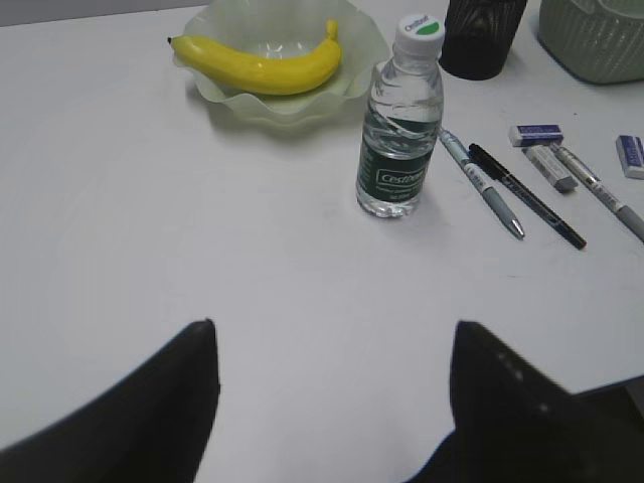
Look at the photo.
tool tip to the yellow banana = 42.9 cm
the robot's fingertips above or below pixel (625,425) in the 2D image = above
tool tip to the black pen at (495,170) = 39.4 cm
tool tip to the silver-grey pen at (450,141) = 41.2 cm
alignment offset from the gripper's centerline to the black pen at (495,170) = right: 15.9 cm and down: 4.9 cm
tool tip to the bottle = 26.0 cm
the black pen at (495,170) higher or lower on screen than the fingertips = higher
